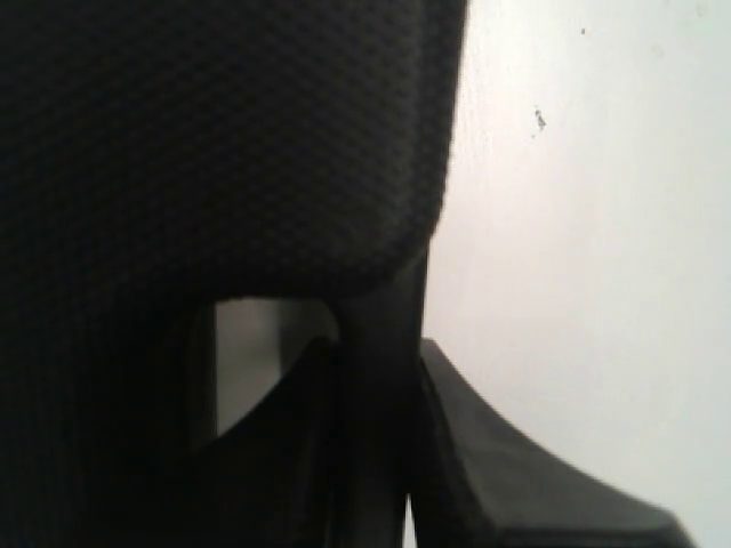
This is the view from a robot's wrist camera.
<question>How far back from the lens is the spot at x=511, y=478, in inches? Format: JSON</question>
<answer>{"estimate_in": 2.5}</answer>
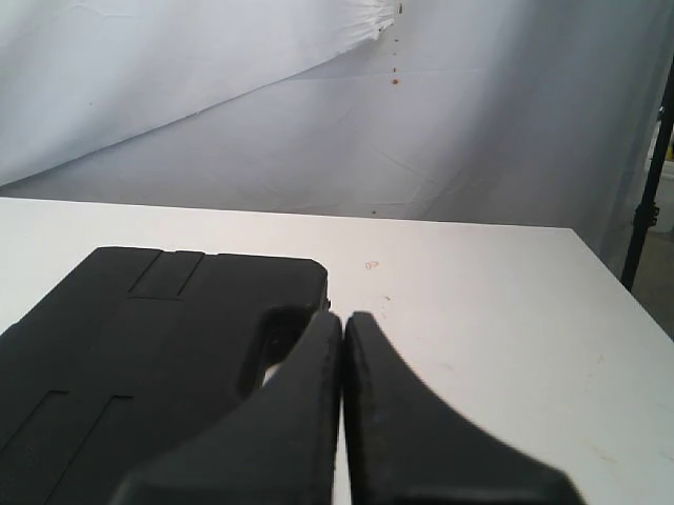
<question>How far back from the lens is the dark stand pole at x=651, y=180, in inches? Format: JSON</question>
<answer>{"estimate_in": 39.7}</answer>
